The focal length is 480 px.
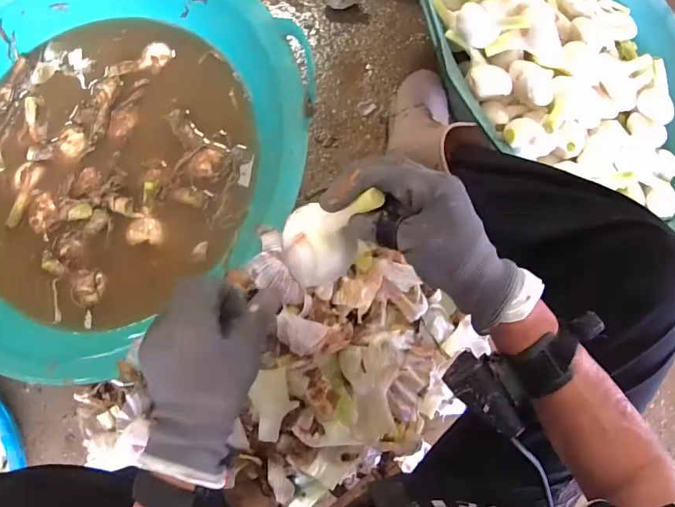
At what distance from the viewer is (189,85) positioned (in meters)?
0.585

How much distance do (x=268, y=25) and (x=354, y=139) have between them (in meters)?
0.233

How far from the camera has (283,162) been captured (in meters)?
0.503

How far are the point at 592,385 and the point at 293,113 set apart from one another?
1.246ft

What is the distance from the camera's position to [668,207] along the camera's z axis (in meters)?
0.584

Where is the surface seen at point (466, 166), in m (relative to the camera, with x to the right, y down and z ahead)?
(0.146, -0.098, 0.519)

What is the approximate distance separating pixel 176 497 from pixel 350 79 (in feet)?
2.047

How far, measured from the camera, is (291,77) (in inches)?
19.41

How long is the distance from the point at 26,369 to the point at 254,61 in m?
0.446

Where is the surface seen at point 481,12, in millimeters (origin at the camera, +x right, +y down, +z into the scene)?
(181, -285, 500)

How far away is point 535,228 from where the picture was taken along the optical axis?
0.408 metres

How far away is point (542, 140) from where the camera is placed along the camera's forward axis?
52.7cm

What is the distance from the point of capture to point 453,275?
0.286 meters

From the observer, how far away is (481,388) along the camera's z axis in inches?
12.36

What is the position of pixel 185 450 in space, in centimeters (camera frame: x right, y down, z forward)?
(-9.2, 12.2, 26.9)

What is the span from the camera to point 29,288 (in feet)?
1.707
